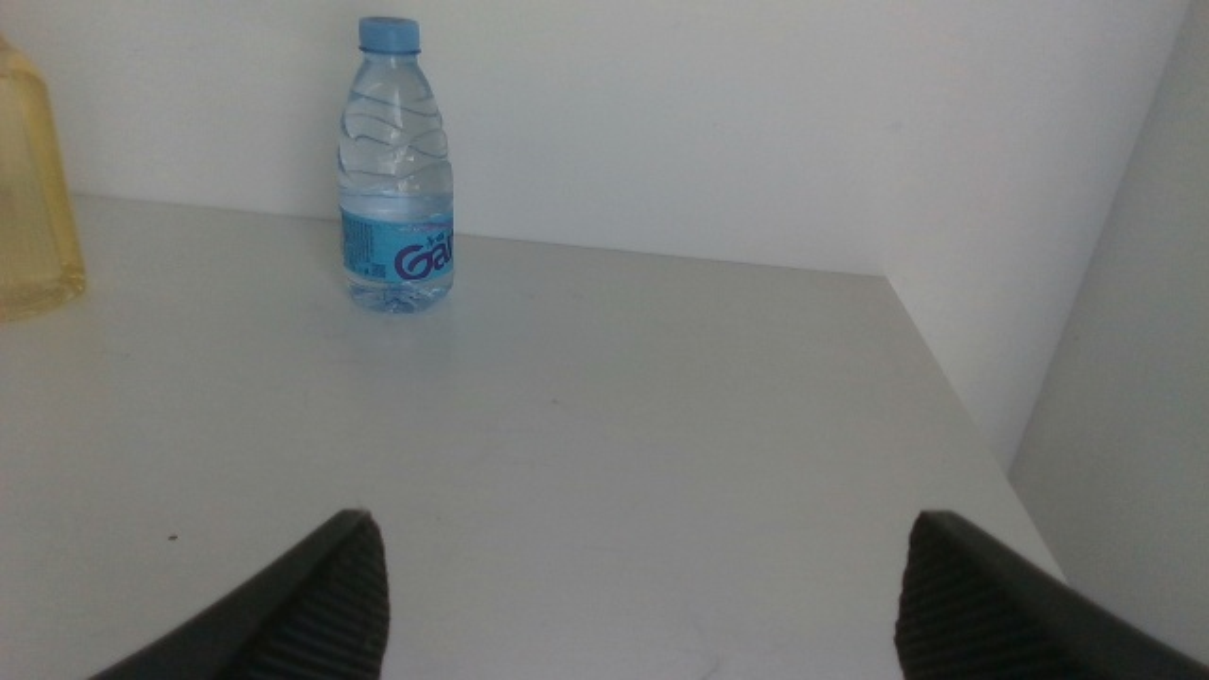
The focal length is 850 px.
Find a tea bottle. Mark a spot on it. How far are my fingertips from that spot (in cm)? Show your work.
Where the fingertips would meet: at (646, 575), depth ≈ 11.9 cm
Tea bottle: at (34, 199), depth ≈ 47.3 cm
Forward = object depth - fingertip depth = 47.3 - 11.9 = 35.4 cm
Right of the fingertips ≈ -31.5 cm
Down from the fingertips ≈ -11.2 cm
Distance = sqrt(forward^2 + right^2 + down^2) = sqrt(35.4^2 + (-31.5)^2 + (-11.2)^2) = 48.7 cm
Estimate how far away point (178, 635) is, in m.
0.083
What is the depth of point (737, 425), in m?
0.441
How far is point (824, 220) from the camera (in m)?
0.637
